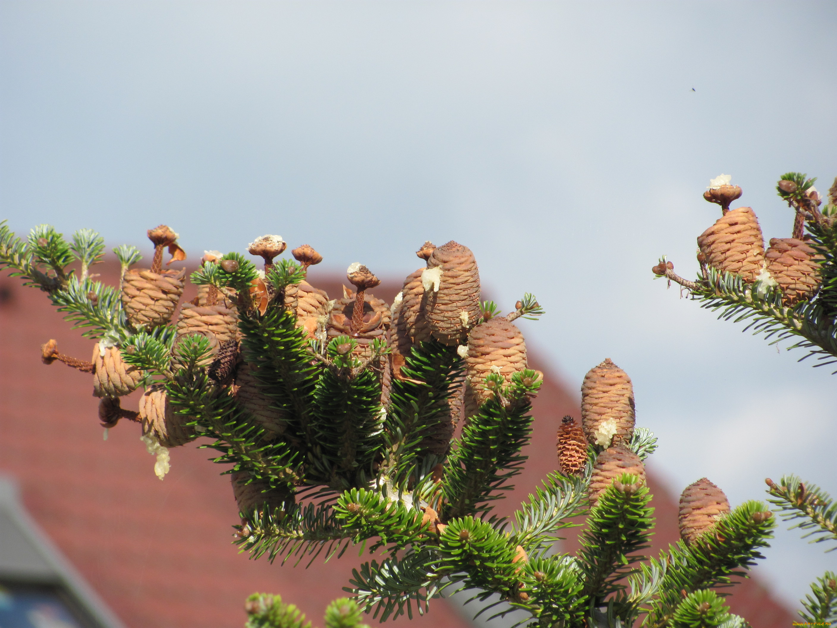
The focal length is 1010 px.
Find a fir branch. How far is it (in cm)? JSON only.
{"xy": [489, 446], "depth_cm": 86.9}
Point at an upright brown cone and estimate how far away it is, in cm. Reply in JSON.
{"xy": [452, 292], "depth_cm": 84.9}
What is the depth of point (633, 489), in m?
0.762
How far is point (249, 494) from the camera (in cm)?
94.1
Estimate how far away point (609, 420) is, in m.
0.912
